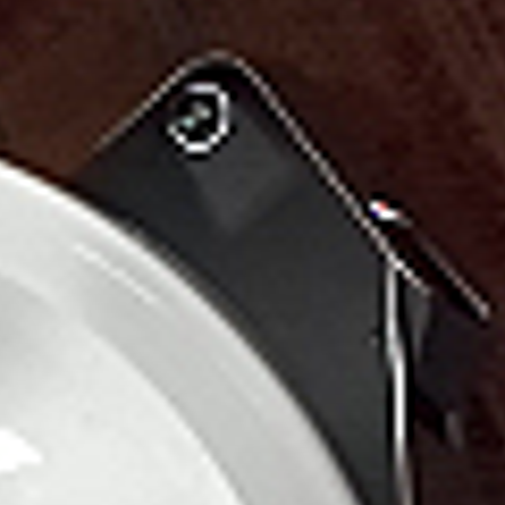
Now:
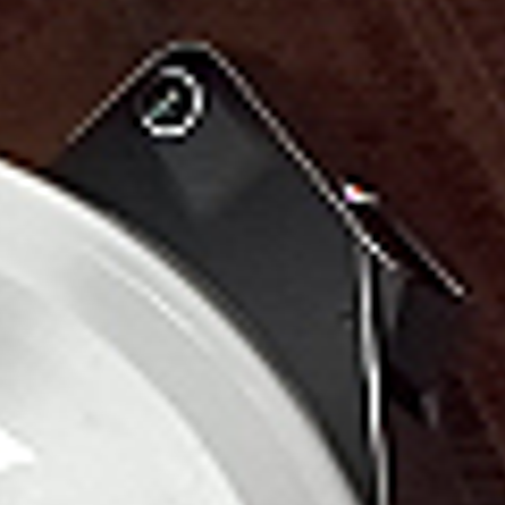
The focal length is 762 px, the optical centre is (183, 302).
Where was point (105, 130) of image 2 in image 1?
[134, 141]
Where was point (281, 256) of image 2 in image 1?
[308, 275]
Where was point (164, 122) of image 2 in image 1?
[193, 137]
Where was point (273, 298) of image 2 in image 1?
[299, 317]
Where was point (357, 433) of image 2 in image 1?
[383, 455]
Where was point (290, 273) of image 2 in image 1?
[316, 292]
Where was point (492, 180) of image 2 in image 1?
out of view
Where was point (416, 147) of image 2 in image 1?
[443, 161]
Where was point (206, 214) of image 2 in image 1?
[232, 229]
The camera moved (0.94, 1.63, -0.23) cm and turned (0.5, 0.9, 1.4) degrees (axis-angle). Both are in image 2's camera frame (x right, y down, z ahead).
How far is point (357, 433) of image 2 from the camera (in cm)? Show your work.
Same point in image 1: (383, 455)
Lens distortion: small
With the camera's turn undone = (383, 455) rotated by (-0.5, -0.9, -1.4) degrees = (374, 457)
Disparity in y = 457 − 433 = 24 px
Pixels from centre = 457 − 302 = 155 px
Depth = (focal length × move down − pixels from centre × move ahead) ÷ disparity = (762 × 1.63 − 155 × (-0.23)) ÷ 24 = (1242.06 − (-35.65)) ÷ 24 = 1277.71 ÷ 24 = 53.2 cm
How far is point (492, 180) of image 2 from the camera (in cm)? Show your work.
Same point in image 1: out of view, so can't triangulate
Depth by eye ≈ 77.5 cm
